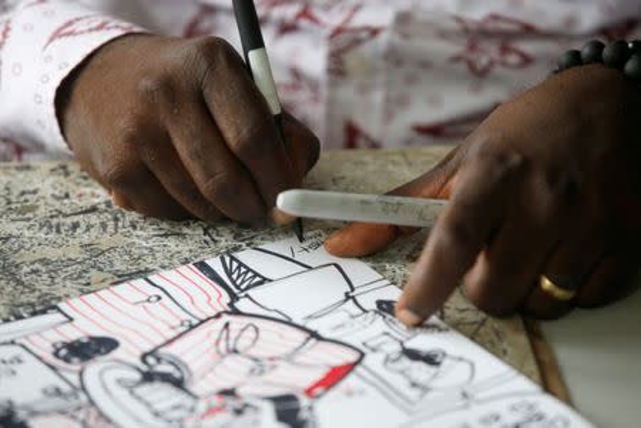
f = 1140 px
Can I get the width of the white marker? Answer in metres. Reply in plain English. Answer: Around 0.012 m across.
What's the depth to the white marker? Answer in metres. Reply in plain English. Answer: Somewhere near 0.519 m.
